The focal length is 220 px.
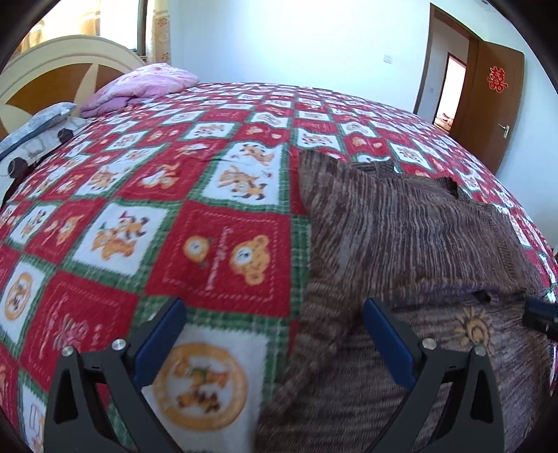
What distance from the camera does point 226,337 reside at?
0.337 ft

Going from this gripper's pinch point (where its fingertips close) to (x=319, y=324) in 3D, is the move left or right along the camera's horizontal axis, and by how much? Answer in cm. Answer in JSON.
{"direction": "right", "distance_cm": 2.6}

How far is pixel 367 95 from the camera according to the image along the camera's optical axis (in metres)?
1.636

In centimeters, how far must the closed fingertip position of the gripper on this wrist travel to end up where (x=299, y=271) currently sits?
2.5

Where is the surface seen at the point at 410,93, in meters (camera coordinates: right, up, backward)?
(1.453, 1.516, -1.500)

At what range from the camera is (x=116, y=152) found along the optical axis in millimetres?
277

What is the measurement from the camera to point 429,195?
202mm

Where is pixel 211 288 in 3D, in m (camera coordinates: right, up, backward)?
(-0.037, -0.031, -0.124)

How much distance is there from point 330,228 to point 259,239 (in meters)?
0.053

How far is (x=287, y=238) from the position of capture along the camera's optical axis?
16.3 cm

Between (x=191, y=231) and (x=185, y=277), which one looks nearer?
(x=185, y=277)

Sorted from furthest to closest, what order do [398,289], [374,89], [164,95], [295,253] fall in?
[374,89] > [164,95] > [295,253] > [398,289]

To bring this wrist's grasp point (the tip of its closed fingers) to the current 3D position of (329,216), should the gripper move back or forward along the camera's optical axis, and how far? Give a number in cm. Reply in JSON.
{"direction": "forward", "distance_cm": 3.0}

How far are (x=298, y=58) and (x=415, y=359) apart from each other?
2.233 meters

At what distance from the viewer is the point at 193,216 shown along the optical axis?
0.543 feet

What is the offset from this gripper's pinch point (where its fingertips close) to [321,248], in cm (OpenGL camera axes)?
(3.3, 2.7, -0.9)

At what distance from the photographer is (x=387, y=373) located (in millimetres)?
86

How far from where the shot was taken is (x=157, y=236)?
14.5cm

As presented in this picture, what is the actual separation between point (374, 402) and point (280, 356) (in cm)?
5.8

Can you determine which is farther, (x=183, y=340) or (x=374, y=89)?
(x=374, y=89)

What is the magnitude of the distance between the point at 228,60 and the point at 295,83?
69.7 cm

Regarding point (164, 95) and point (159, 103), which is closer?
point (159, 103)

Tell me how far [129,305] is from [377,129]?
53.9 cm

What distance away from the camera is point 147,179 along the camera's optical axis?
0.203 meters

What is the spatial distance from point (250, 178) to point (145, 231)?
119 mm

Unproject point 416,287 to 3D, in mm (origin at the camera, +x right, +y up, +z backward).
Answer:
(97, -34, -117)

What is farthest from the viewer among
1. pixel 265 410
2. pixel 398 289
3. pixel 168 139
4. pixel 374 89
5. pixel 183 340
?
pixel 374 89
